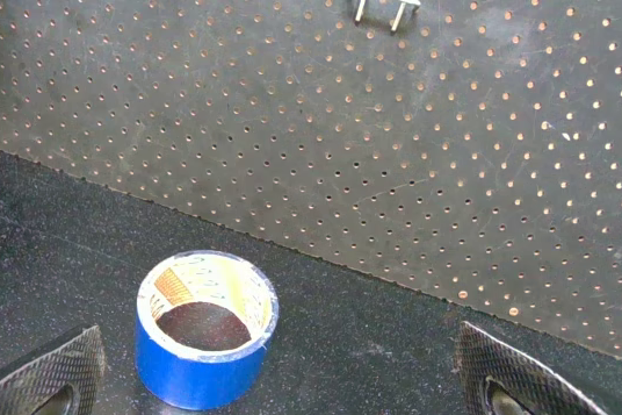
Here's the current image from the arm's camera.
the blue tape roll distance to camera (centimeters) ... 21.3
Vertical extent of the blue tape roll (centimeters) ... 4.9
